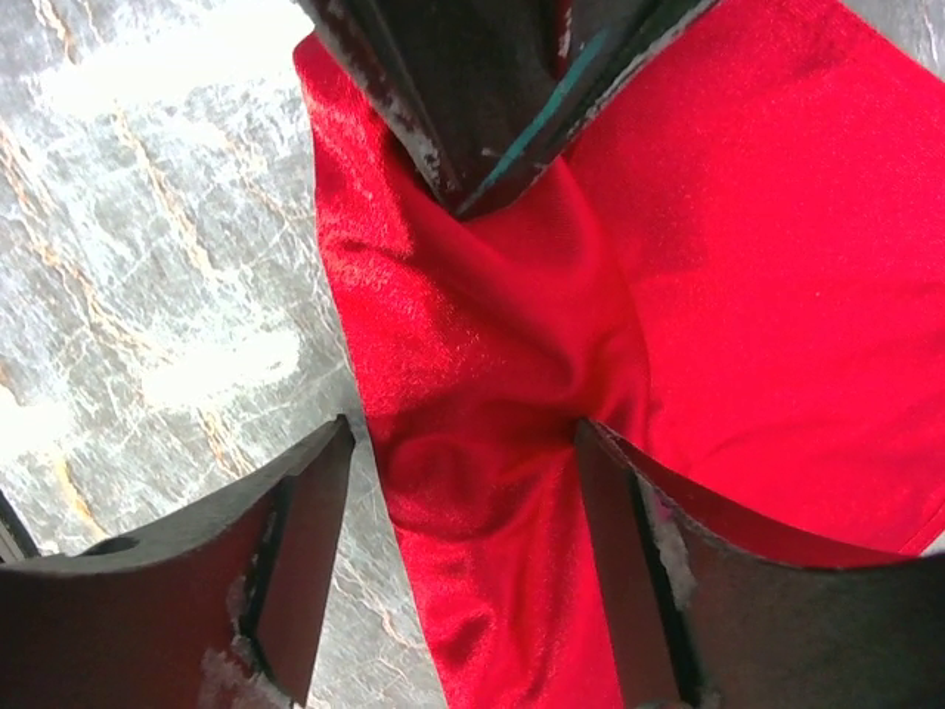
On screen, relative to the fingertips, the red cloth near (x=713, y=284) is higher.
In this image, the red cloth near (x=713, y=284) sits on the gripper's right.
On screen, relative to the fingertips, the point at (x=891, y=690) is lower.
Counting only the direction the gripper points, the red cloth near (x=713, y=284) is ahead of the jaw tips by 2.7cm.
